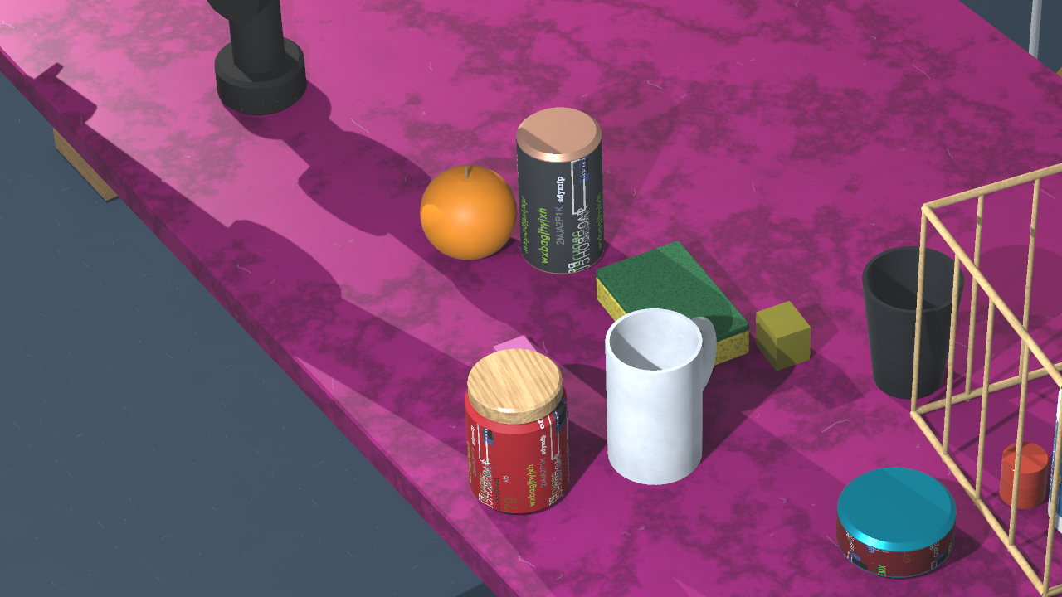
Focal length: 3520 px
What's the depth of the mug at column 656, row 393 in this frame? Measure in m. No need to be exact. 2.5 metres
Judging from the image, how far is the jar at column 517, row 431 from the can at column 560, row 190? Measure in m. No need to be exact. 0.3 metres
i need the depth for the can at column 560, row 190
Measure in m. No need to be exact. 2.7 metres
From where the camera sits, does the surface at column 642, row 444 lie nearer than the surface at column 49, row 514? (yes/no) yes
How far is the surface at column 863, row 519 from me, looking through this camera? Measure in m. No need to be exact. 2.5 metres
The block at column 782, row 336: more than 1.1 metres from the lens or not? (yes/no) yes
Find the depth of the jar at column 517, row 431. Measure in m. No need to be exact. 2.5 metres
How far away from the viewer does the surface at column 994, row 529 sit? Measure in m. No need to be exact. 2.5 metres
